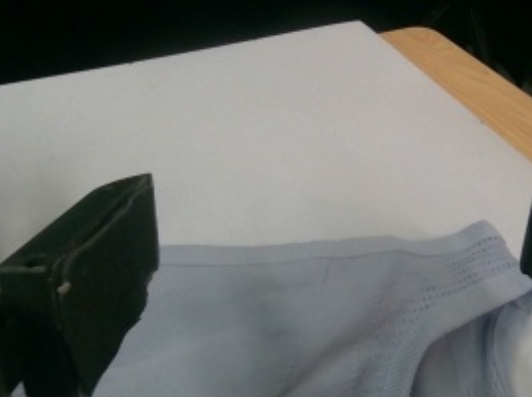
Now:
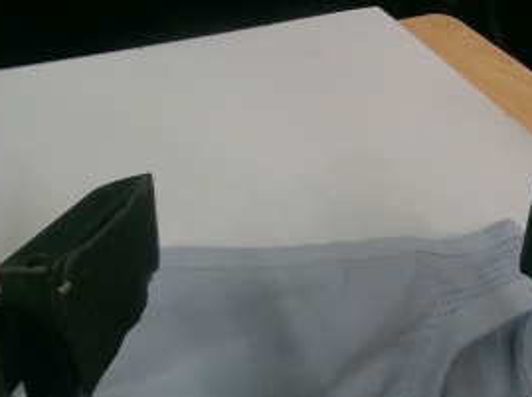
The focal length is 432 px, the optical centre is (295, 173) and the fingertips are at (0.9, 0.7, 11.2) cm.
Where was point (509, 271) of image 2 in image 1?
[481, 270]
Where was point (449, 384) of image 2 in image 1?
[423, 373]
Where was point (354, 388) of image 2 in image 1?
[330, 375]
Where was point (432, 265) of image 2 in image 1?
[409, 264]
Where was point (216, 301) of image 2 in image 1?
[204, 294]
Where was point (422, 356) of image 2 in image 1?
[397, 348]
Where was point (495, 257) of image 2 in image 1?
[470, 257]
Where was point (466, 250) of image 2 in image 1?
[443, 251]
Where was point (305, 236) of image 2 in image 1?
[291, 236]
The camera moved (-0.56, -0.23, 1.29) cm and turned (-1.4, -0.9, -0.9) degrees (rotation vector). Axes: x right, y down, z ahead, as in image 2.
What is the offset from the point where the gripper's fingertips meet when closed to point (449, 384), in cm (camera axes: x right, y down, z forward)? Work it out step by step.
In image 1: (423, 373)
Lens distortion: small
With the camera's turn undone = (423, 373) rotated by (1.4, 0.9, 0.9) degrees = (426, 363)
Parallax in x = 426 − 449 = -23 px
Pixels from centre = 426 − 295 = 131 px
Depth = (focal length × move right − pixels from centre × move ahead) ÷ parallax = (432 × (-0.56) − 131 × 1.29) ÷ (-23) = (-241.92 − 168.99) ÷ (-23) = -410.91 ÷ (-23) = 17.9 cm
Right of the camera = (x − centre x) × depth ÷ focal length = (449 − 295) × 17.9 ÷ 432 = 6.4 cm
Down from the camera = (y − centre y) × depth ÷ focal length = (384 − 173) × 17.9 ÷ 432 = 8.7 cm
Offset = (right, down, depth) − fingertips = (6.4, 8.7, 17.9) − (0.9, 0.7, 11.2) = (5.5, 8.0, 6.7) cm
Would closing now pinch that exact spot? no
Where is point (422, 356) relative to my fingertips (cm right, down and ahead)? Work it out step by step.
In image 1: (397, 348)
Lens distortion: small
With the camera's turn undone = (397, 348) rotated by (1.4, 0.9, 0.9) degrees = (401, 338)
Parallax in x = 401 − 422 = -21 px
Pixels from centre = 401 − 295 = 106 px
Depth = (focal length × move right − pixels from centre × move ahead) ÷ parallax = (432 × (-0.56) − 106 × 1.29) ÷ (-21) = (-241.92 − 136.74) ÷ (-21) = -378.66 ÷ (-21) = 18.0 cm
Right of the camera = (x − centre x) × depth ÷ focal length = (422 − 295) × 18.0 ÷ 432 = 5.3 cm
Down from the camera = (y − centre y) × depth ÷ focal length = (356 − 173) × 18.0 ÷ 432 = 7.6 cm
Offset = (right, down, depth) − fingertips = (5.3, 7.6, 18.0) − (0.9, 0.7, 11.2) = (4.4, 6.9, 6.8) cm
Would closing now pinch that exact spot? no
